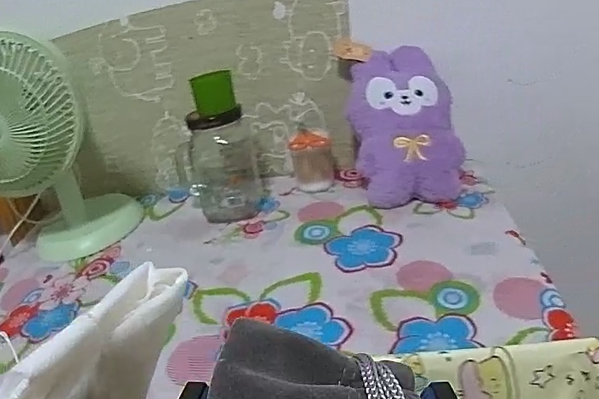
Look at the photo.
A grasp on the purple plush requires a jaw opening of about 0.118m.
The z-distance from the camera to the purple plush is 0.560m.
